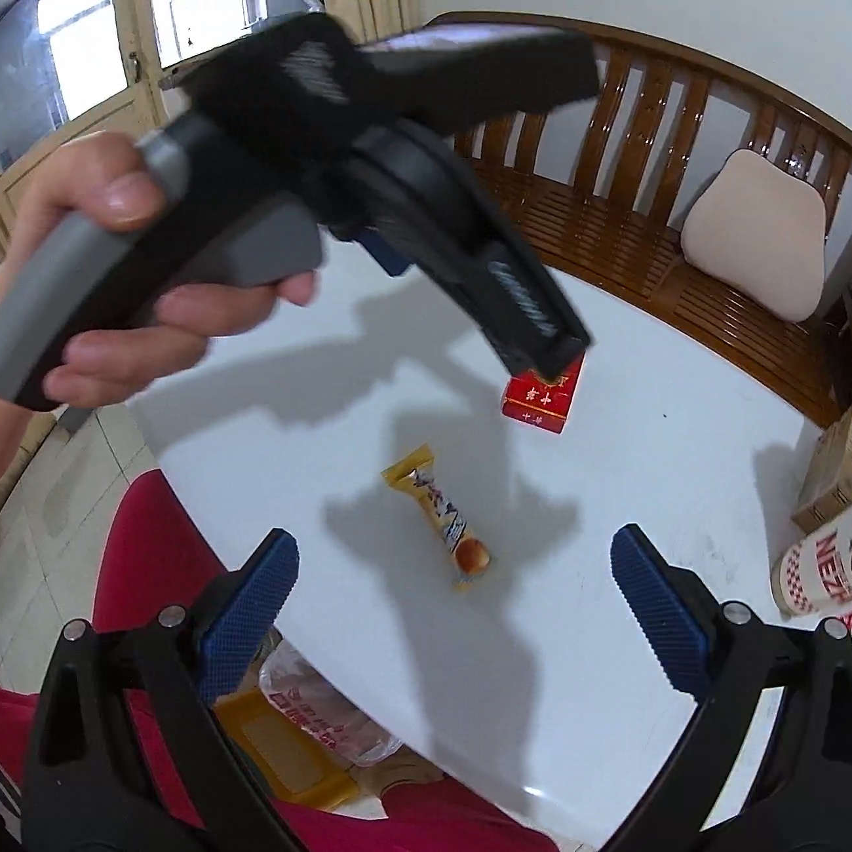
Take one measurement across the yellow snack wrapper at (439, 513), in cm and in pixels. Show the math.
Actual size ≈ 9.7 cm
Edges: (404, 459), (479, 574)
Size in pixels = √((479 - 404)² + (574 - 459)²) = 137 px
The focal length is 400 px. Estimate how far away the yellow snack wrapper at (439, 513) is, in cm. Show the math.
Depth = focal length × actual size / size in pixels = 400 × 9.7 / 137 = 28.3 cm
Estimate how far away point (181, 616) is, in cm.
6.3
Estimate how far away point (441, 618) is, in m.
0.260
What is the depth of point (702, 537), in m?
0.283
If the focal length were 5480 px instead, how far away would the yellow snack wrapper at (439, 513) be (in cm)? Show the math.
Depth = focal length × actual size / size in pixels = 5480 × 9.7 / 137 = 388.0 cm
